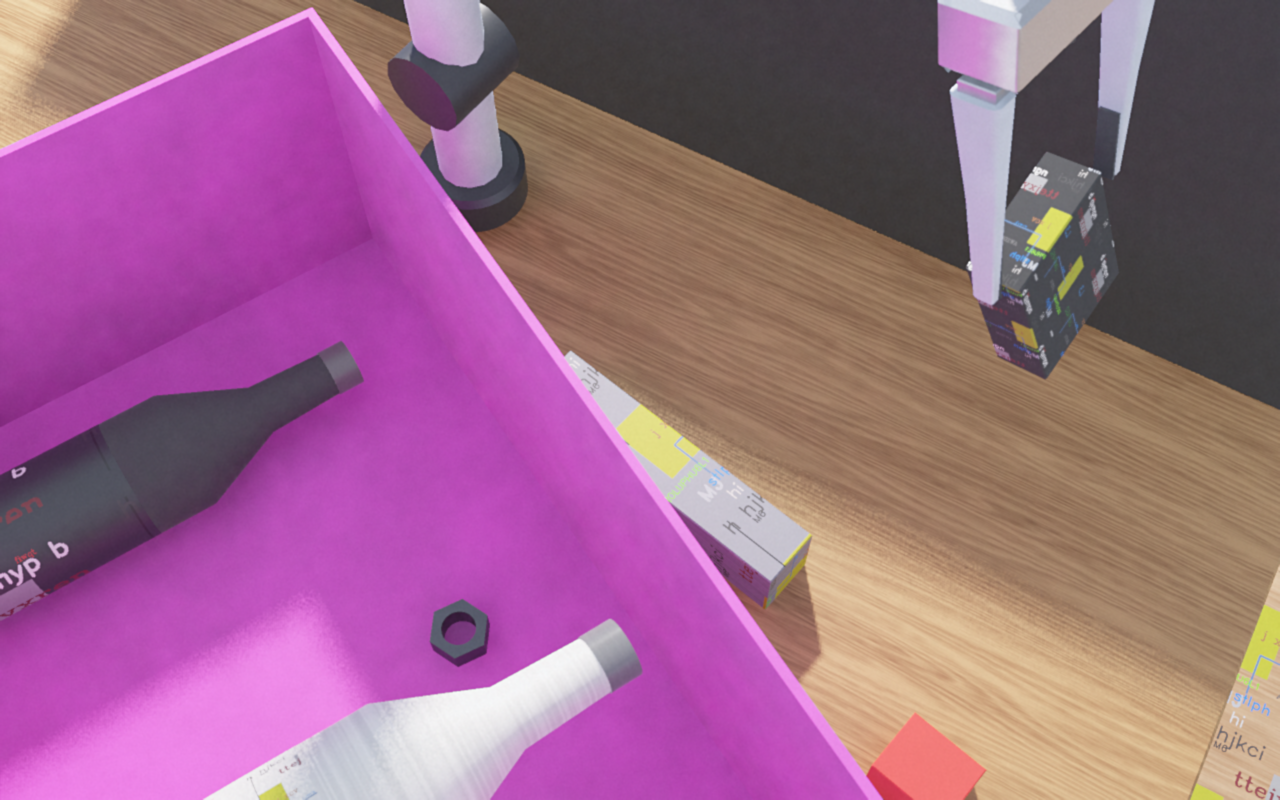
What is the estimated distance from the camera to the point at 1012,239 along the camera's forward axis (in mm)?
648

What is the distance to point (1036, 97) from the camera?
1.011 metres

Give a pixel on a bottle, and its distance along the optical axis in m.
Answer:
[144, 474], 0.838 m

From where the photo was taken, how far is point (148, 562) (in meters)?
0.887

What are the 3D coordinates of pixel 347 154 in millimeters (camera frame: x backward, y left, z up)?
(-920, 187, 157)

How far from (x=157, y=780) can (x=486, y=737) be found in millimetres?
291

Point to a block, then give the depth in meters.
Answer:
[923,766], 0.791 meters

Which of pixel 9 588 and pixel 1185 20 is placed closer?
pixel 9 588

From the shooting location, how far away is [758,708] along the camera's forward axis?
0.693m

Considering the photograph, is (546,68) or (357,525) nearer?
(357,525)

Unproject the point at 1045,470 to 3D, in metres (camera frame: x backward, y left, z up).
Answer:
(-0.917, -0.259, -0.045)

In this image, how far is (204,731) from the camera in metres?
0.836

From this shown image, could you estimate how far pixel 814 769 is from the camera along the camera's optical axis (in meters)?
0.656

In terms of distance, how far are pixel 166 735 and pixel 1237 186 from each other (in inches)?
30.62

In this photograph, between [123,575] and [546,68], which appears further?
[546,68]

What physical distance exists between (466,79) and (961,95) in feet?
1.329

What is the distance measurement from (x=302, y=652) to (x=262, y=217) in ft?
0.912

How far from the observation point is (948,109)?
1.066 m

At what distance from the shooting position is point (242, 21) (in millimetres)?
1103
